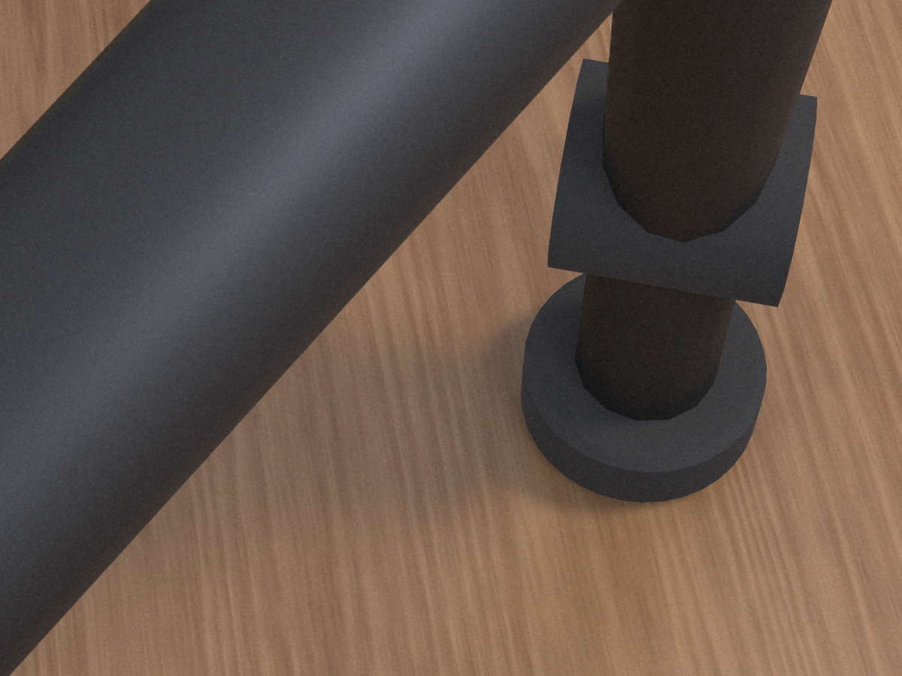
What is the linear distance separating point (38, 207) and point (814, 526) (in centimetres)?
55.3

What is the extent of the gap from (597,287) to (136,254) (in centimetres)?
44.6

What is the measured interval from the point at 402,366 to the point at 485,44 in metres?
0.532

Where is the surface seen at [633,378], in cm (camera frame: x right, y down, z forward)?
(7.0, 1.6, 76.6)

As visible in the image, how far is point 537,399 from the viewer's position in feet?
2.621

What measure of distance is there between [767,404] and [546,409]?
0.103m

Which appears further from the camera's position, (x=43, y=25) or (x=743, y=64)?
(x=43, y=25)

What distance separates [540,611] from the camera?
78.7 centimetres

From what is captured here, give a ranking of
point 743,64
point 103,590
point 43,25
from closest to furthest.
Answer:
point 743,64, point 103,590, point 43,25

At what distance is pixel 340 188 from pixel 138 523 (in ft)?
0.212

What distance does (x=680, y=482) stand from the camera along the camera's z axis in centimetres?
79.7

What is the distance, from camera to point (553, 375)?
2.631 ft

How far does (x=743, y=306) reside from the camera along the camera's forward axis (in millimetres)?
861

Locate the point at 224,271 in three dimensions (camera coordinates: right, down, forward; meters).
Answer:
(-0.035, -0.010, 0.306)

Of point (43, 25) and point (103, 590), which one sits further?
point (43, 25)

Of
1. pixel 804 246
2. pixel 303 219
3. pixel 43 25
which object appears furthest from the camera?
pixel 43 25

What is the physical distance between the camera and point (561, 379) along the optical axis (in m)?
0.801

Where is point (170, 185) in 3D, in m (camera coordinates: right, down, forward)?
(-0.043, -0.023, 0.303)

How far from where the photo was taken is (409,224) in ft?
1.082

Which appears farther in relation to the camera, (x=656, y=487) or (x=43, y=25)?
(x=43, y=25)

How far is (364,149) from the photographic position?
311 millimetres

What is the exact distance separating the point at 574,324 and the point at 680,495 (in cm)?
8.2

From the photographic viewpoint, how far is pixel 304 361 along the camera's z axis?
2.769ft
